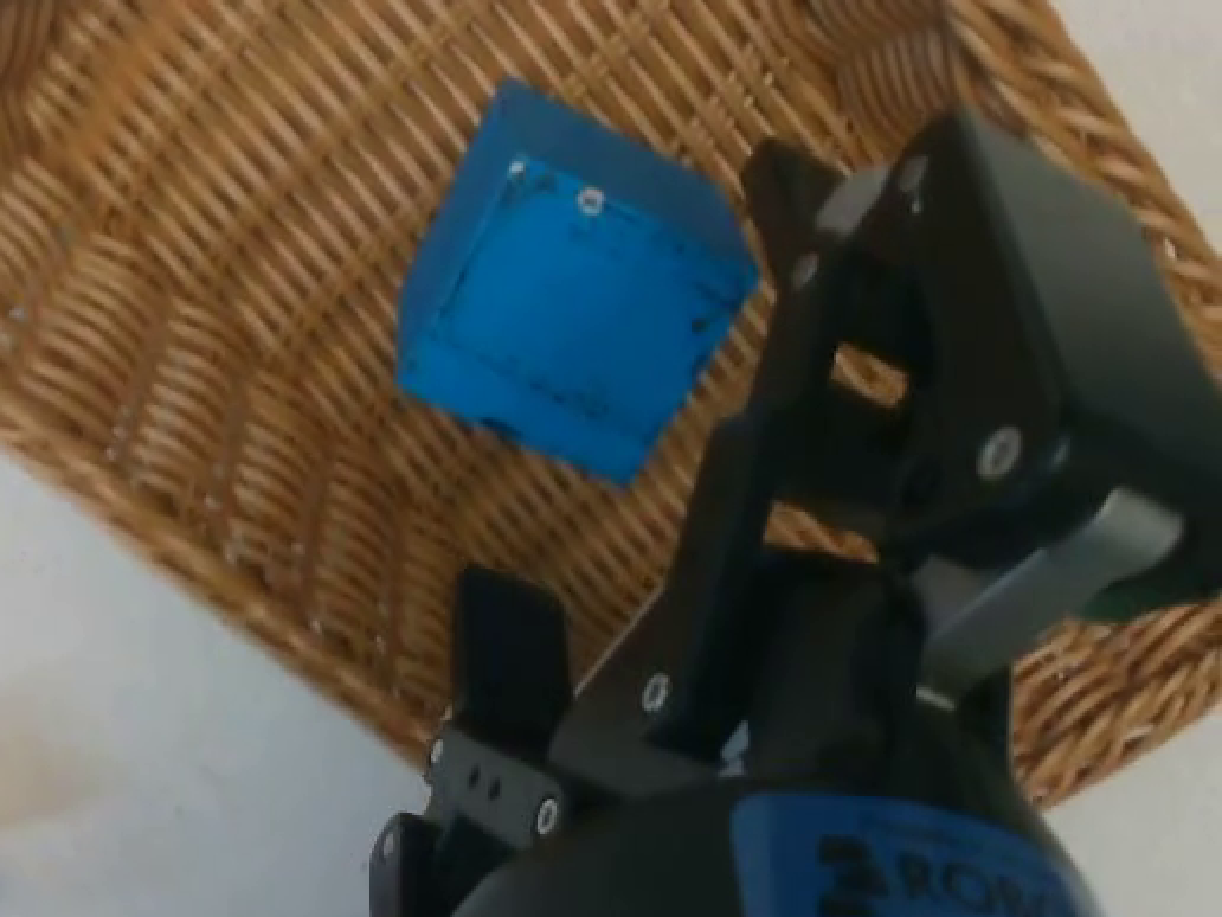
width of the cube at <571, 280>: 6.1cm
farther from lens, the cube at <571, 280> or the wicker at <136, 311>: the wicker
